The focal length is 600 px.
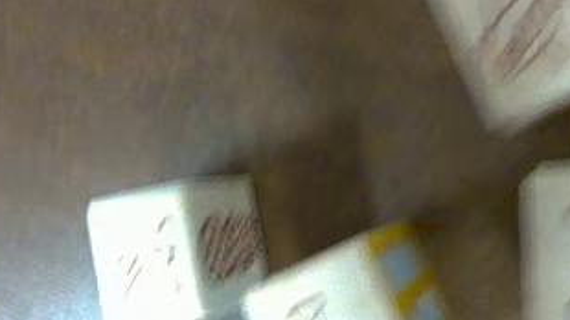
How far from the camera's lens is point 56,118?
0.643ft

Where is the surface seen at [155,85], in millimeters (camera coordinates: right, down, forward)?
(-37, -21, 178)

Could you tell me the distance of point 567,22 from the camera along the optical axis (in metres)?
0.099

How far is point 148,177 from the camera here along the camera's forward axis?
0.179 meters

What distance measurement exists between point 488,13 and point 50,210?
0.151 metres

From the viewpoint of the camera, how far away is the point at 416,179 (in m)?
0.141

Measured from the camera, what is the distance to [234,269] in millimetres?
147

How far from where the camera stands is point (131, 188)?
0.182 meters

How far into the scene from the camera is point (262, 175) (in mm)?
161

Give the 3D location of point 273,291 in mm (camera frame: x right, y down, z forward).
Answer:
(-2, 28, 125)

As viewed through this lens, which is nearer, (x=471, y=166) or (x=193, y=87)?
(x=471, y=166)

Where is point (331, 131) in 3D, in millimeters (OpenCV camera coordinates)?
(12, -7, 152)

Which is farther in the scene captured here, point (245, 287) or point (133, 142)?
point (133, 142)

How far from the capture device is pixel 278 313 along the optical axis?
12.6cm

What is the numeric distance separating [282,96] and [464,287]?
0.067m

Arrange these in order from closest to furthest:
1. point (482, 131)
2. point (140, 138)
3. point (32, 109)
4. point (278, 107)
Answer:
point (482, 131) < point (278, 107) < point (140, 138) < point (32, 109)

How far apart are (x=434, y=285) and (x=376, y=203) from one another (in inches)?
0.97

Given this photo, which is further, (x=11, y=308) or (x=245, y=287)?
(x=11, y=308)

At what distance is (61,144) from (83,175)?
0.045 feet

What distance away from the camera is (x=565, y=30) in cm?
9.9

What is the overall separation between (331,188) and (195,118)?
4.6 centimetres

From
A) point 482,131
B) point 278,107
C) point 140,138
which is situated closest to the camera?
point 482,131
